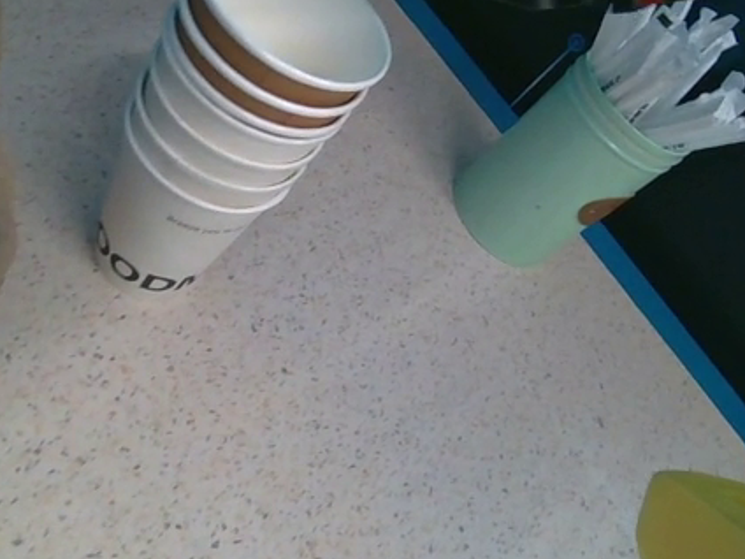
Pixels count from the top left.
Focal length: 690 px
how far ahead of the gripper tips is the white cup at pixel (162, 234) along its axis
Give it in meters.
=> 0.242
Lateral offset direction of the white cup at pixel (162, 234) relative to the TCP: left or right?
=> left
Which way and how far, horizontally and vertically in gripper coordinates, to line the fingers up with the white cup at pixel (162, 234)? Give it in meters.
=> left by 0.075, down by 0.076
